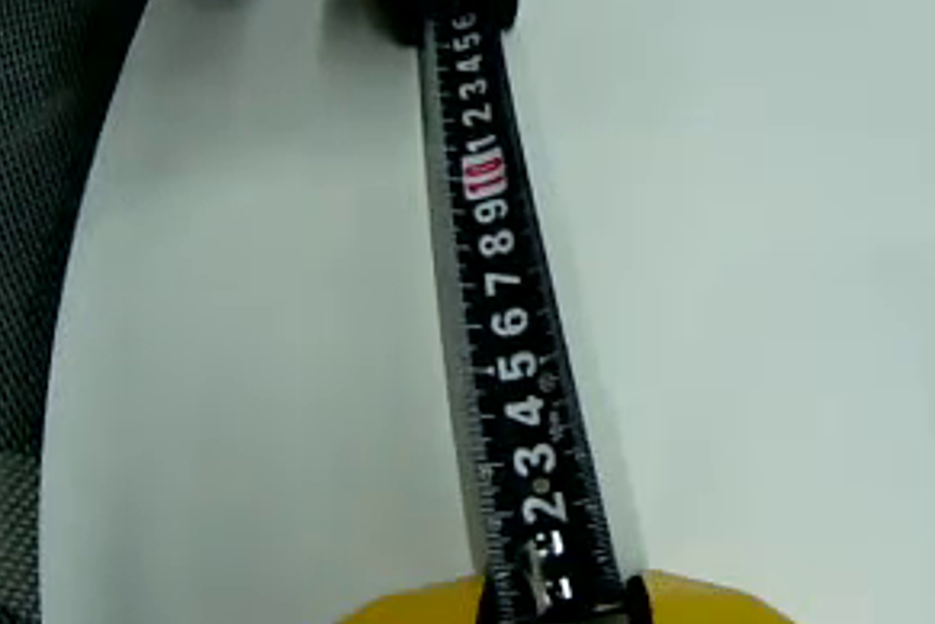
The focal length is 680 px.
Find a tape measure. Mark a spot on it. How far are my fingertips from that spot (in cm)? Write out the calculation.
Where the fingertips would meet: at (592, 567), depth: about 12.5 cm
Tape measure: at (528, 461), depth: about 12.6 cm
Ahead = object depth - fingertip depth = 12.6 - 12.5 = 0.1 cm
Right of the fingertips: about -1.2 cm
Down from the fingertips: about -2.3 cm
Straight-line distance = sqrt(ahead^2 + right^2 + down^2) = sqrt(0.1^2 + (-1.2)^2 + (-2.3)^2) = 2.6 cm
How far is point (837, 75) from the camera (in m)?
0.191
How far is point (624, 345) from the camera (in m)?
0.151
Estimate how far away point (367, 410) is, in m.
0.145
